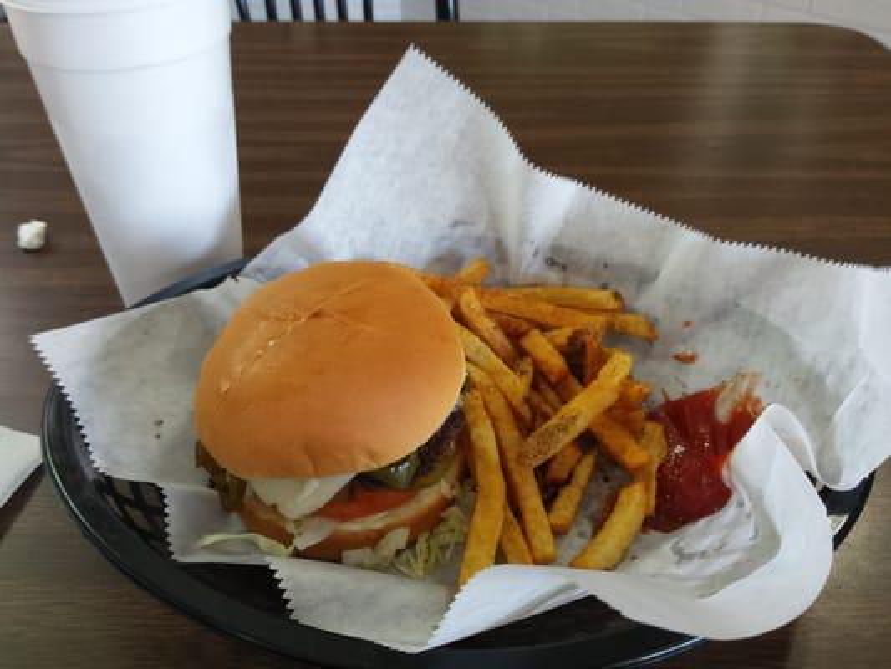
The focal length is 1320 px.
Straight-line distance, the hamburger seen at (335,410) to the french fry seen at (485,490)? about 6 centimetres
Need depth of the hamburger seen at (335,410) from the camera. about 46 centimetres
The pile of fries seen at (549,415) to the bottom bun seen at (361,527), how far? about 9 centimetres
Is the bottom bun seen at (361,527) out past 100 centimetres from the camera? no
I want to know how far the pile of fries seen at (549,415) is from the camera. about 53 centimetres
